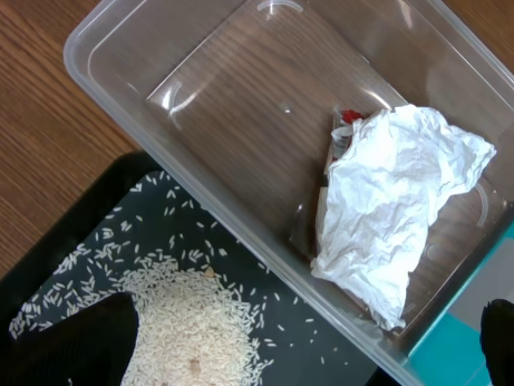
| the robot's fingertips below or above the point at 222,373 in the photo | Above |
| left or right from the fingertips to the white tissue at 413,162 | Right |
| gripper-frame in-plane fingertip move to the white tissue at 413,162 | 7.8 cm to the right, 3.3 cm down |
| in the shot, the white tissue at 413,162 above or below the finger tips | Above |
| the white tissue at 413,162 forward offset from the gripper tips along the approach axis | 18.5 cm |
